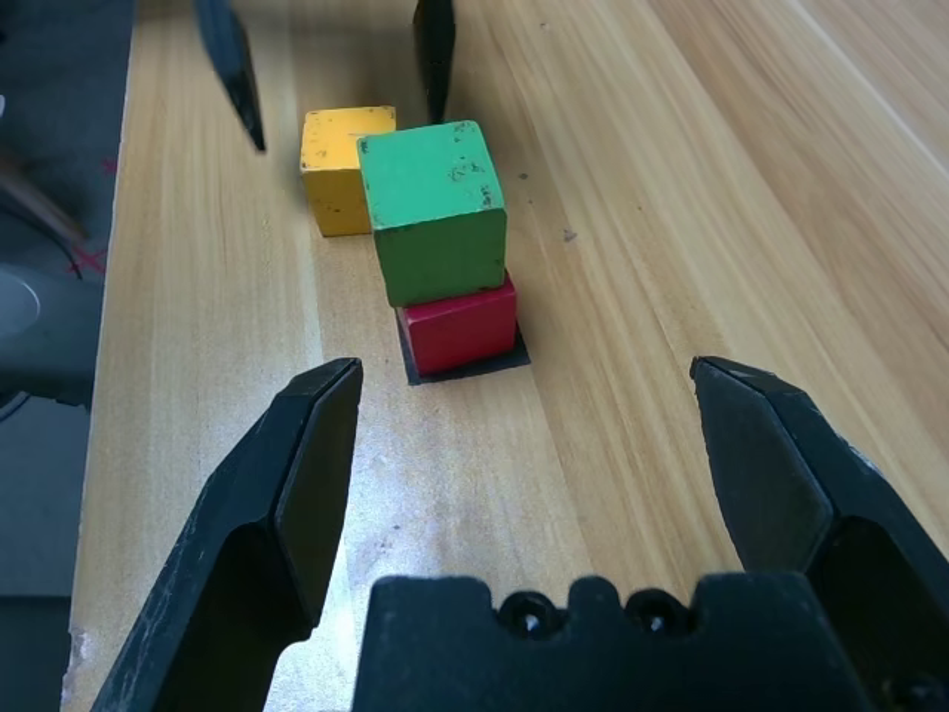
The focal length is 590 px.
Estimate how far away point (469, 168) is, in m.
0.17
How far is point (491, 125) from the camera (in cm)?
29.9
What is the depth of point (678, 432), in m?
0.21
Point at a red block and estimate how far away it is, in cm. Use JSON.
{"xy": [460, 325], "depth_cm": 20.5}
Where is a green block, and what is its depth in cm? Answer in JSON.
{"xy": [433, 208], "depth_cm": 16.7}
